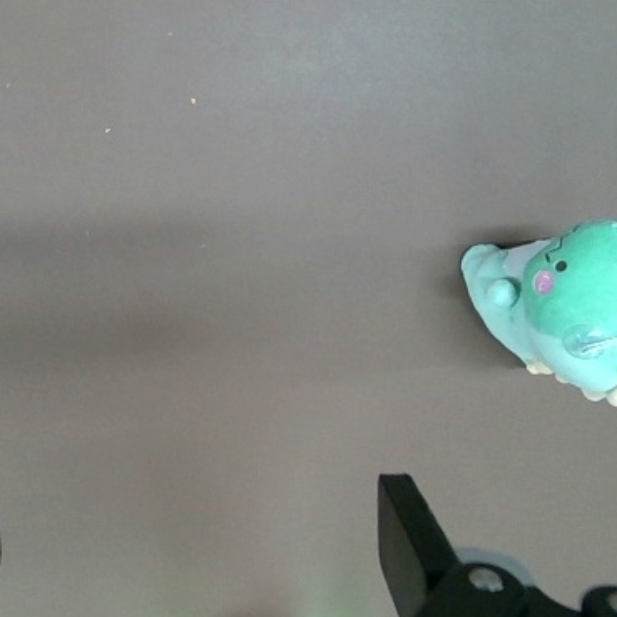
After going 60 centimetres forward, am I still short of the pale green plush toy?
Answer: no
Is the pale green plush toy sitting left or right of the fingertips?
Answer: right
